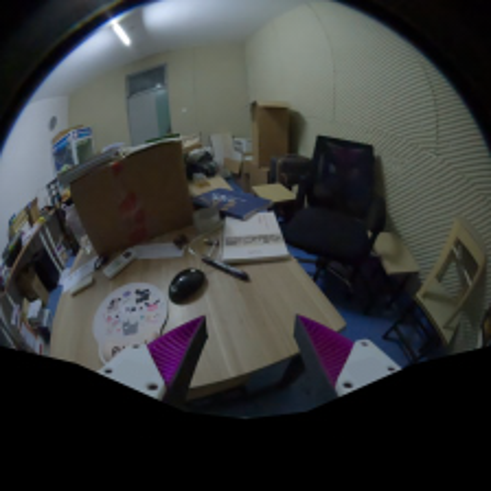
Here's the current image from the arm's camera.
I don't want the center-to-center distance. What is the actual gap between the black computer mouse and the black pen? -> 4.4 cm
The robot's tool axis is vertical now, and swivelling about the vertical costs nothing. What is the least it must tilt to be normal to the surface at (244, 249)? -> 1°
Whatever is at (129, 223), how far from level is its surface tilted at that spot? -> 89°
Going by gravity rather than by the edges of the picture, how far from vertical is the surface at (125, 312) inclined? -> 89°
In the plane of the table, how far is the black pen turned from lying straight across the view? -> 34°
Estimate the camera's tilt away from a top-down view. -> 52°
